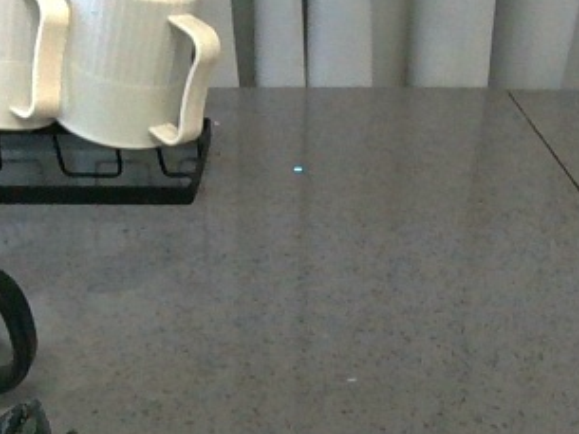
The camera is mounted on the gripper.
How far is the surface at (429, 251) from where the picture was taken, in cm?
45.2 centimetres
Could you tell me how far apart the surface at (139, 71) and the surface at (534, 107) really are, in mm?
387 millimetres
